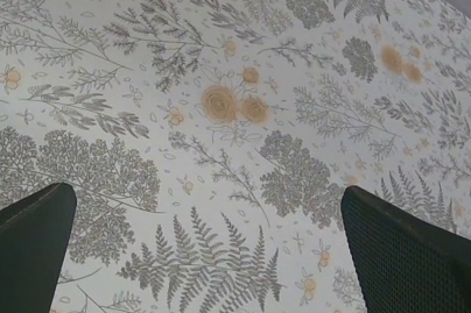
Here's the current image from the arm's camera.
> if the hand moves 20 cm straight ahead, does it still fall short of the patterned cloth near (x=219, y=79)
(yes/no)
yes
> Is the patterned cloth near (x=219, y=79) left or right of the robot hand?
right
